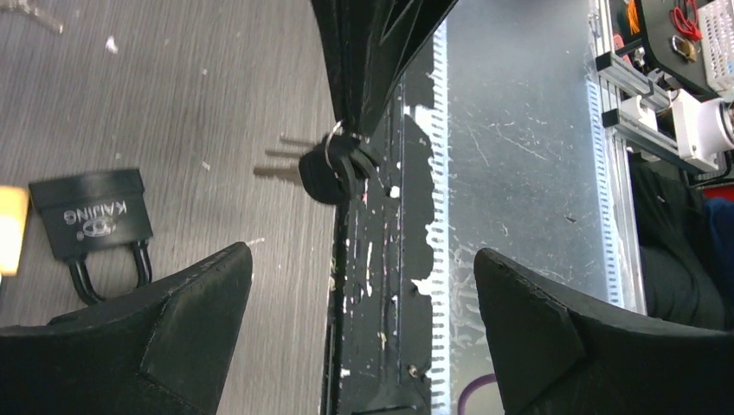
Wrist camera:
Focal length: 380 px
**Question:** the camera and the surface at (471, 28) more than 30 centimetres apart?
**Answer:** Yes

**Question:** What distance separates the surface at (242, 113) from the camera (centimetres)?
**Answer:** 31.3 centimetres

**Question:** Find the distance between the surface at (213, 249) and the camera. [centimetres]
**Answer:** 28.2 centimetres

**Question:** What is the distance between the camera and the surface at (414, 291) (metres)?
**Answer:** 0.373 metres

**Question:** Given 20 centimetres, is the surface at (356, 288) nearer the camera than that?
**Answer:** No

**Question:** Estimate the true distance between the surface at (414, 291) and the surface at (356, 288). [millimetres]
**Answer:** 65 millimetres

